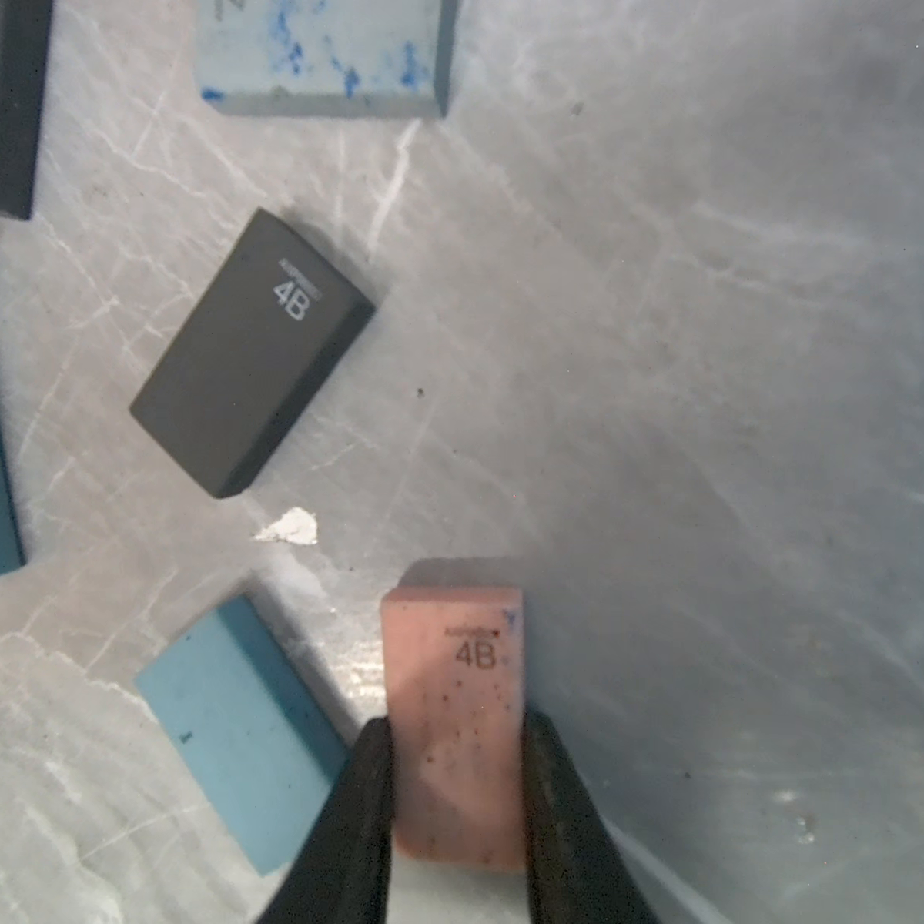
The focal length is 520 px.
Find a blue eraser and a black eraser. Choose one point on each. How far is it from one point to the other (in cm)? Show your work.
Blue eraser: pixel (241, 728), depth ≈ 9.9 cm
Black eraser: pixel (252, 353), depth ≈ 9.3 cm
Gap in the image plane ≈ 6.6 cm
Depth gap = 9.9 - 9.3 = 0.6 cm
Distance = sqrt(gap in the image plane^2 + depth gap^2) = sqrt(6.6^2 + 0.6^2) = 6.6 cm
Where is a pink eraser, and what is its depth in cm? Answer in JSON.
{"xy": [453, 689], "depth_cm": 9.0}
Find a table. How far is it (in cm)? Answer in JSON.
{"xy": [857, 400], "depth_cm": 8.4}
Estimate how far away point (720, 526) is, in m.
0.089
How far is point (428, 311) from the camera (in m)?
0.096
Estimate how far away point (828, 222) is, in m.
0.083
